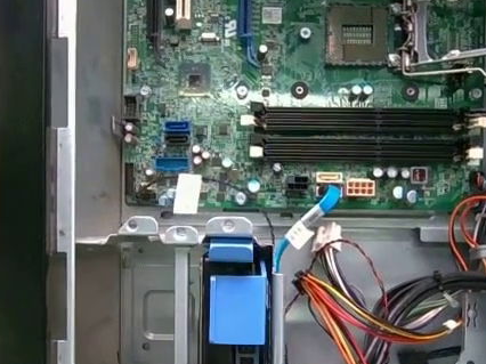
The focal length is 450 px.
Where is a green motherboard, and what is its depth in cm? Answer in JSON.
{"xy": [257, 47], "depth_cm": 30.5}
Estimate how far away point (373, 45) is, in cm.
30.1
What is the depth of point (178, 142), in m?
0.303
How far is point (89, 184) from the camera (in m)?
0.249
